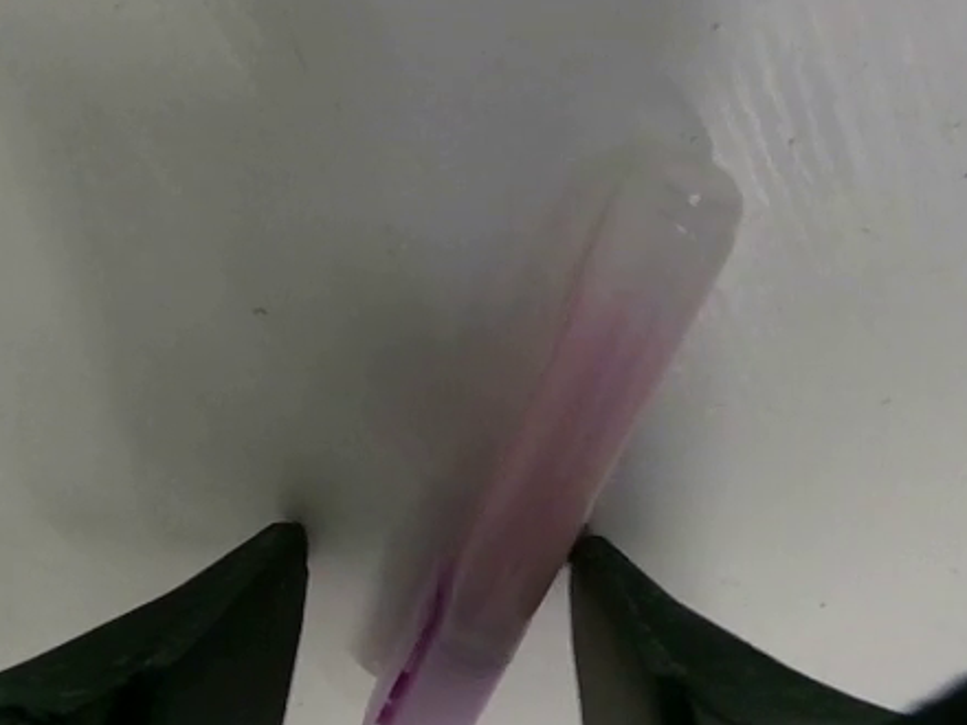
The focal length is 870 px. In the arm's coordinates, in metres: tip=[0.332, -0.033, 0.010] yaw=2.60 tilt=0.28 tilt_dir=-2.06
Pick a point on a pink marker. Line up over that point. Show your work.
Pink marker: pixel (642, 236)
Going straight down, the gripper lands at: (435, 545)
Gap right in the picture ≈ 0.029 m
Gap up in the picture ≈ 0.056 m
Picture right, in the arm's axes = (cos(yaw), sin(yaw)) = (cos(2.60), sin(2.60)) = (-0.857, 0.516)
Picture up, in the arm's axes = (-sin(yaw), cos(yaw)) = (-0.516, -0.857)
Move = gap right × picture right + gap up × picture up = 0.029 × (-0.857, 0.516) + 0.056 × (-0.516, -0.857) = (-0.054, -0.033) m
Target = tip + move = (0.332, -0.033) + (-0.054, -0.033) = (0.278, -0.066) m
Length of the move = √((-0.054)² + (-0.033)²) = 0.063 m
Lined up before moving (within 0.02 m)? 0.063 ≥ 0.02, so no
